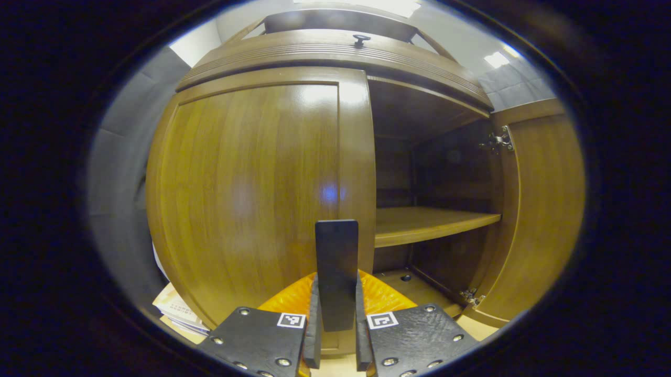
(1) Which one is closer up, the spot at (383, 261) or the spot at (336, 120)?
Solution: the spot at (336, 120)
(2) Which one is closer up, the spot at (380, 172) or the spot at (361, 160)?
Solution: the spot at (361, 160)
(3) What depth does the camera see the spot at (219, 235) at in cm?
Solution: approximately 13.6 centimetres
